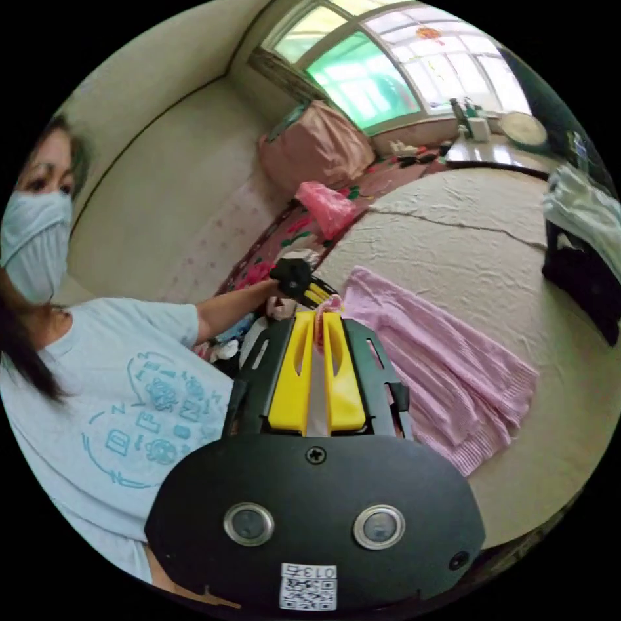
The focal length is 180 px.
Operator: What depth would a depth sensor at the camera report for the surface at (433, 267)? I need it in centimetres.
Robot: It's 40.9 cm away.
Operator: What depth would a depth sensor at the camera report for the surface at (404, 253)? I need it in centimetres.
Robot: It's 49.5 cm away.
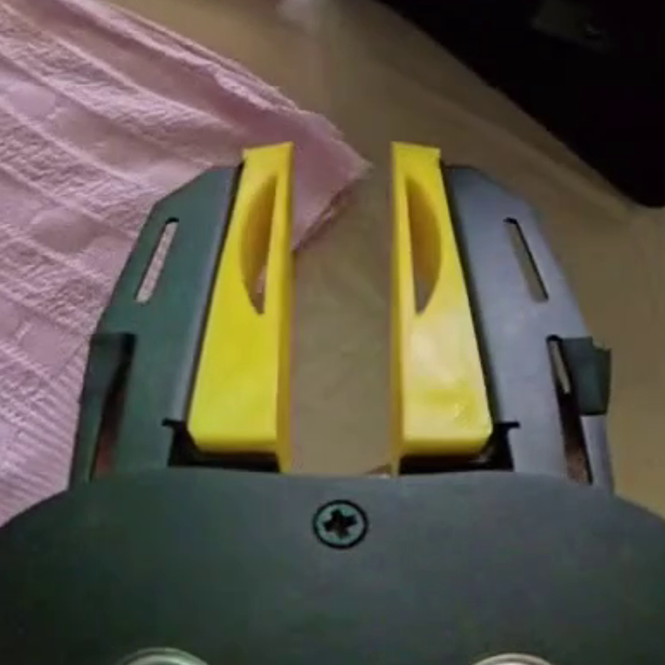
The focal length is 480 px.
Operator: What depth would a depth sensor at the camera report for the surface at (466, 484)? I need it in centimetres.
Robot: It's 5.8 cm away.
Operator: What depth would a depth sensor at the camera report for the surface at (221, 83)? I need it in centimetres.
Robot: It's 22.1 cm away.
